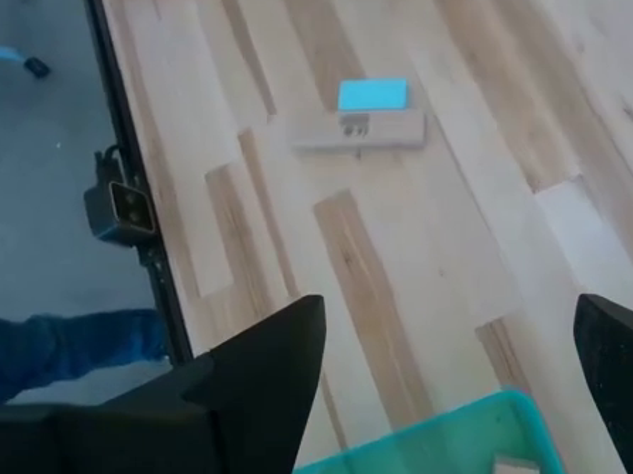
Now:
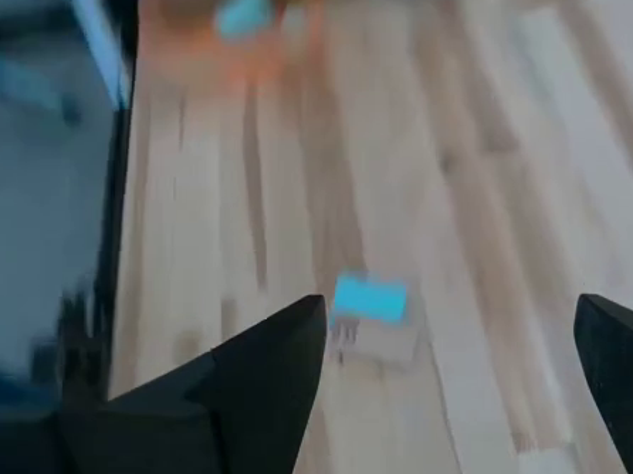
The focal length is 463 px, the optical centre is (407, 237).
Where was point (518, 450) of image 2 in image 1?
[534, 190]
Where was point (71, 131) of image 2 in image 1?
[45, 85]
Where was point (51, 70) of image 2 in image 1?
[2, 27]
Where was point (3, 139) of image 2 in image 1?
out of view
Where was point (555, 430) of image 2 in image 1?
[564, 167]
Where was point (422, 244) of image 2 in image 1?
[411, 40]
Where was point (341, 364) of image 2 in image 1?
[360, 159]
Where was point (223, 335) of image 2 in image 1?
[248, 163]
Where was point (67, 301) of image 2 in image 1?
[100, 160]
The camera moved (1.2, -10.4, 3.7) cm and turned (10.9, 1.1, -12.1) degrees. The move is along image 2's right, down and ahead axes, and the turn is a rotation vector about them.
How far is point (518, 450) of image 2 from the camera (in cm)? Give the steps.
In image 1: (534, 190)
Lens distortion: small
Corrected for the turn = (534, 190) rotated by (-10.9, -1.1, 12.1) degrees = (523, 304)
Disparity in y = 304 - 450 = -146 px
Pixels from centre = 304 - 237 = 67 px
Depth = (focal length * move down - pixels from centre * move ahead) / disparity = (463 * (-10.4) - 67 * 3.7) / (-146) = (-4815.2 - 247.9) / (-146) = -5063.1 / (-146) = 34.7 cm
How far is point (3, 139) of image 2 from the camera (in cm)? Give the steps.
In image 1: out of view, so can't triangulate
Depth by eye ~ 175.1 cm
